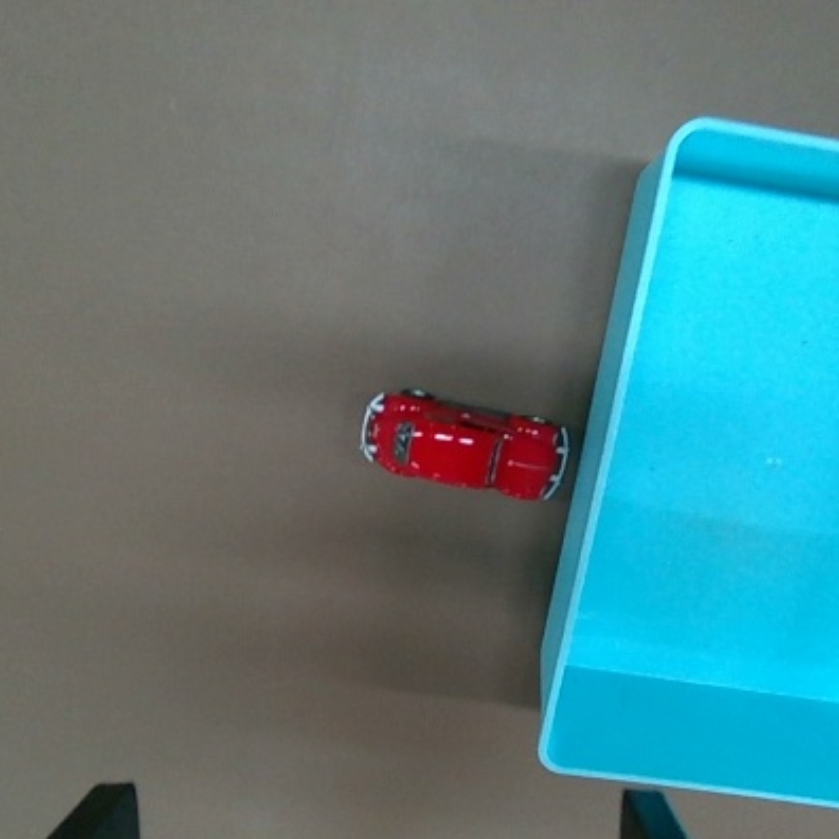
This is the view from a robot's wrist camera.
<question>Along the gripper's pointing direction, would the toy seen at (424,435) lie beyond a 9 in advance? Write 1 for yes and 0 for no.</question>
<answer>1</answer>
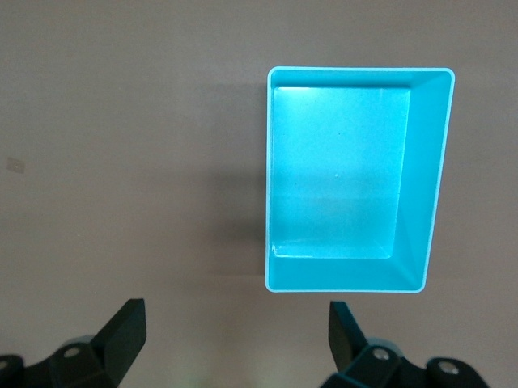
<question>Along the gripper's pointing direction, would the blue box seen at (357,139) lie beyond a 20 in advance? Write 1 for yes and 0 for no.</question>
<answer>0</answer>
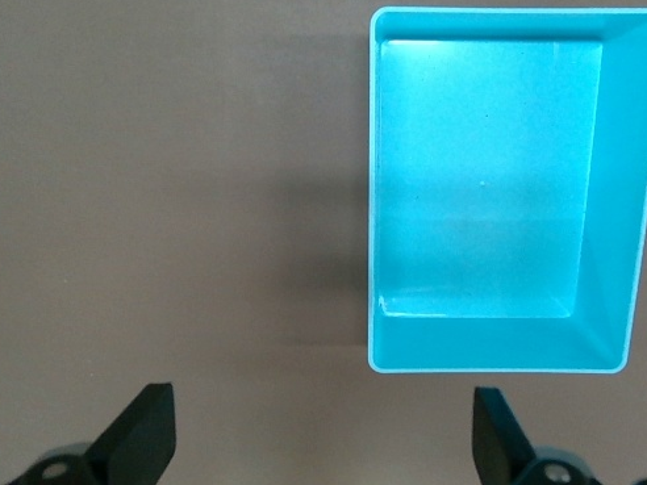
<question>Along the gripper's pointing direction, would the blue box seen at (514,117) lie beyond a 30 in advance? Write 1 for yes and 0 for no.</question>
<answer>0</answer>
